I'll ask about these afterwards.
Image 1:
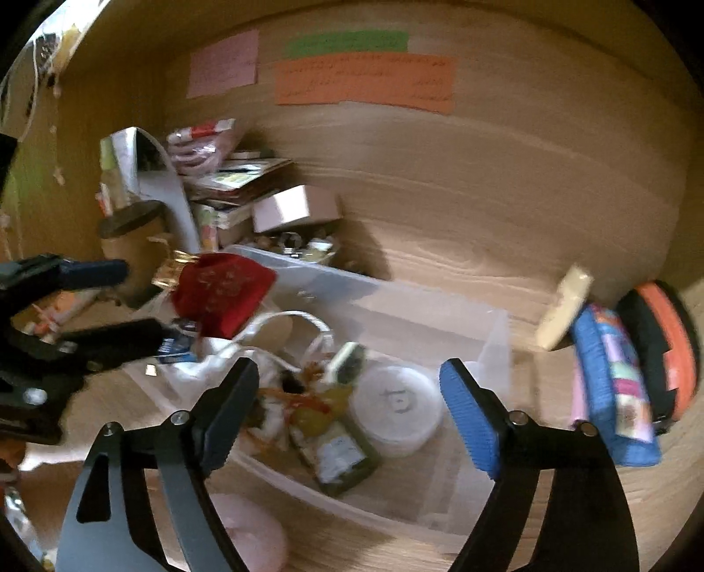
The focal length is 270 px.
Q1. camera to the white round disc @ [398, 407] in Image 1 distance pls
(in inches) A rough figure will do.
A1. 6 inches

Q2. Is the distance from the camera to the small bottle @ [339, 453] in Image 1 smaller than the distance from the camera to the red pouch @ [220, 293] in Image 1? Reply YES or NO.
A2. YES

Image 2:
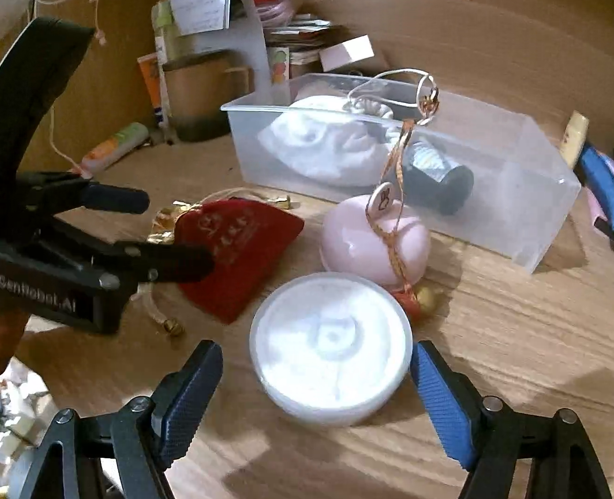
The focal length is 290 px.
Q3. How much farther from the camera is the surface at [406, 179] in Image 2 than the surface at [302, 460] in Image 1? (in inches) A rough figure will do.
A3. 2 inches

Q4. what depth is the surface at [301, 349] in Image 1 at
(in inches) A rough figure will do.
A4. 10 inches

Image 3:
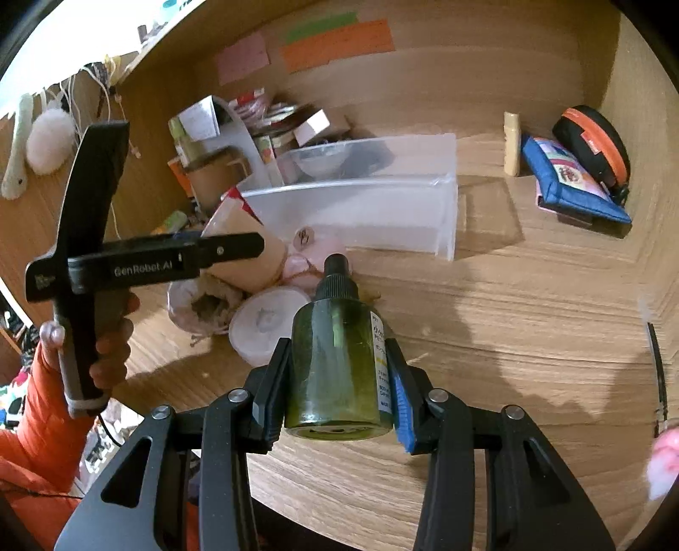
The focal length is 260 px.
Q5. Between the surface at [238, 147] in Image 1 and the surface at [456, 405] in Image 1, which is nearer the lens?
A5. the surface at [456, 405] in Image 1

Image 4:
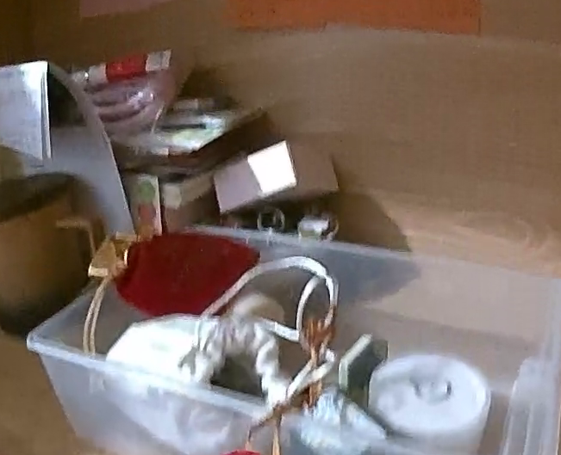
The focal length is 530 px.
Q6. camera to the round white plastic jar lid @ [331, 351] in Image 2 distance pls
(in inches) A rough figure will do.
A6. 4 inches

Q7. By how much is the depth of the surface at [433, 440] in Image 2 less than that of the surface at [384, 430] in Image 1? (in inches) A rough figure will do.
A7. 2 inches

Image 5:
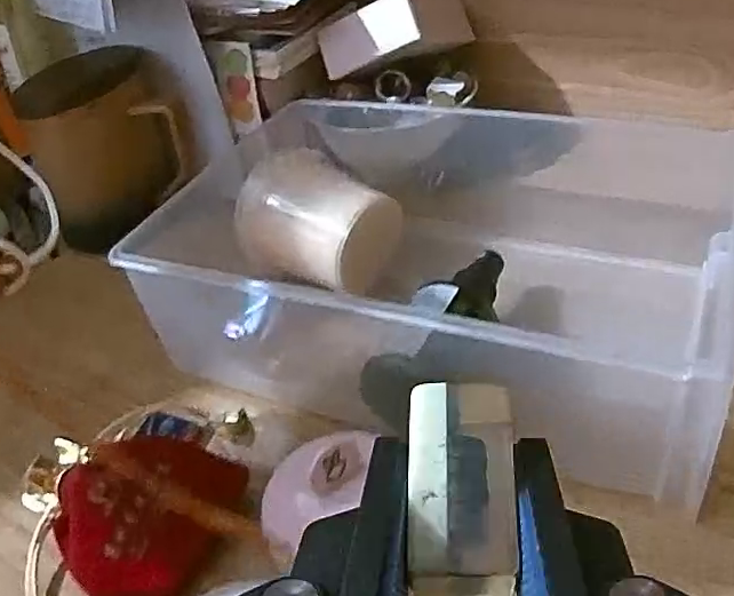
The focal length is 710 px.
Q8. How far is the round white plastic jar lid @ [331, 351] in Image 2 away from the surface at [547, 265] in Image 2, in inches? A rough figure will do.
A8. 7 inches

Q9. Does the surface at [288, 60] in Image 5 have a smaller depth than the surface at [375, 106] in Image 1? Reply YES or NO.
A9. NO

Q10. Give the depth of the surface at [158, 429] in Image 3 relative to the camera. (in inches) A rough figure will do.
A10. 2 inches

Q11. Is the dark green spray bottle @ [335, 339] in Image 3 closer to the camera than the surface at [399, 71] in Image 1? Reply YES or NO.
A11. YES

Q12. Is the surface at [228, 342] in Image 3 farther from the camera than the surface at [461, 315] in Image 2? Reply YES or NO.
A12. YES

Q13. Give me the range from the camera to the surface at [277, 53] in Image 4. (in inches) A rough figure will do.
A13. 17 inches

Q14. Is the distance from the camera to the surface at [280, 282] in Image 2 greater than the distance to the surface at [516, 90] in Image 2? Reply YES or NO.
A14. NO

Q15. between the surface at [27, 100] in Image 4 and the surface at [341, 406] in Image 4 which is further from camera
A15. the surface at [27, 100] in Image 4

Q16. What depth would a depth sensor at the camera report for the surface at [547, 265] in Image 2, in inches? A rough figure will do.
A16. 7 inches

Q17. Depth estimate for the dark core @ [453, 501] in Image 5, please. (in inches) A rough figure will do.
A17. 4 inches

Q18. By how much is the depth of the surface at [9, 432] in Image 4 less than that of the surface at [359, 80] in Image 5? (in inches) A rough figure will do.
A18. 5 inches

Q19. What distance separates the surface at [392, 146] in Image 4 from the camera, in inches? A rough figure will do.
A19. 16 inches

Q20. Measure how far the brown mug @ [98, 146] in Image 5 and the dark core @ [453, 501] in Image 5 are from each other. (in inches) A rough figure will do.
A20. 15 inches

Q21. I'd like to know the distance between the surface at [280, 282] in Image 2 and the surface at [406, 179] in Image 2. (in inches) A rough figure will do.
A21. 4 inches

